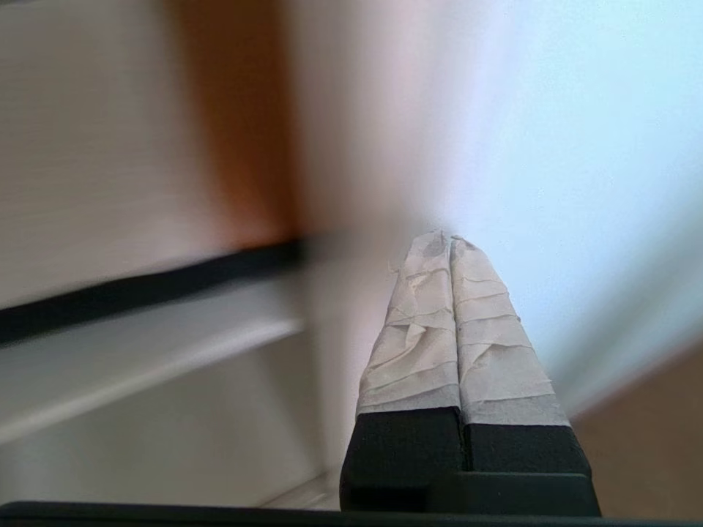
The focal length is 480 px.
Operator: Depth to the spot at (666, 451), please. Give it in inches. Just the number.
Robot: 34.6
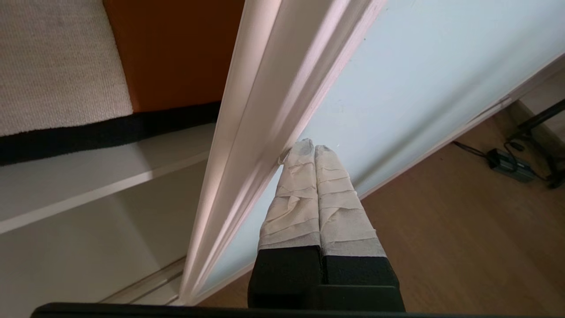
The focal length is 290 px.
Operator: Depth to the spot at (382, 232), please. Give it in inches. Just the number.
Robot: 42.9
